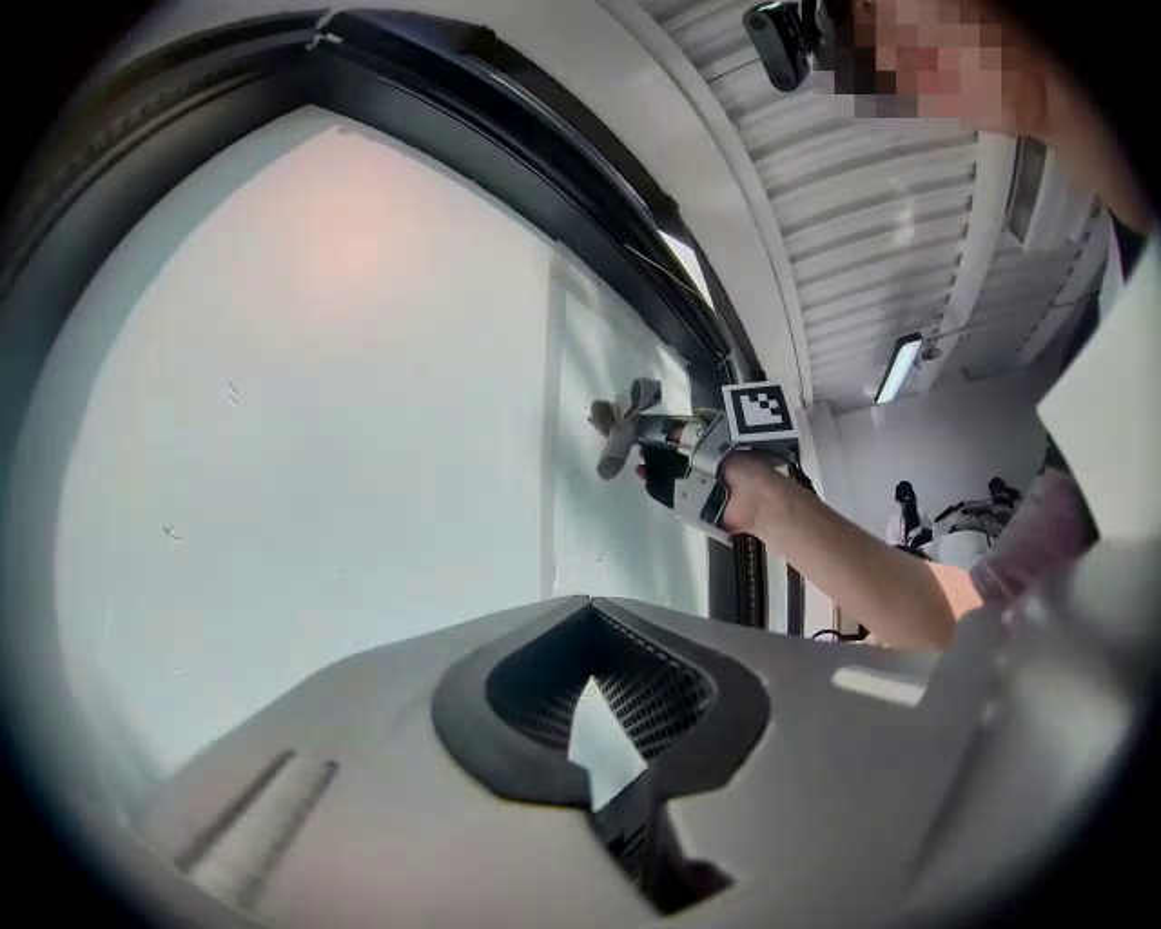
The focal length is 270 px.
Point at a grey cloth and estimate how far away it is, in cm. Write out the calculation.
Pixel: (614, 418)
Edges: (591, 408), (635, 433)
Span in pixels = √((635 − 591)² + (433 − 408)²) = 51 px
True span ≈ 5.6 cm
Depth = focal length × true span ÷ span in pixels = 270 × 5.6 ÷ 51 = 29.6 cm
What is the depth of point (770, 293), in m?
1.239
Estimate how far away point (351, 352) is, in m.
0.141
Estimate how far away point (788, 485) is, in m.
0.210
